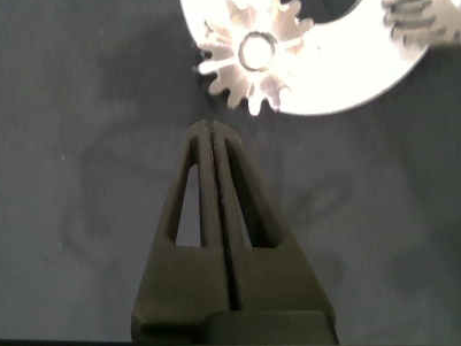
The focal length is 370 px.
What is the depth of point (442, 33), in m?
0.165
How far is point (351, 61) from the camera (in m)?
0.191
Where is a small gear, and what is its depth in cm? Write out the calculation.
Position in the image: (252, 44)
Opposite edges: (228, 104), (265, 8)
Size in the image = √((265 − 228)² + (104 − 8)²) = 103 px
Real size ≈ 4.2 cm
Distance = focal length × real size / size in the image = 370 × 4.2 / 103 = 15.1 cm
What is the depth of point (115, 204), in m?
0.200
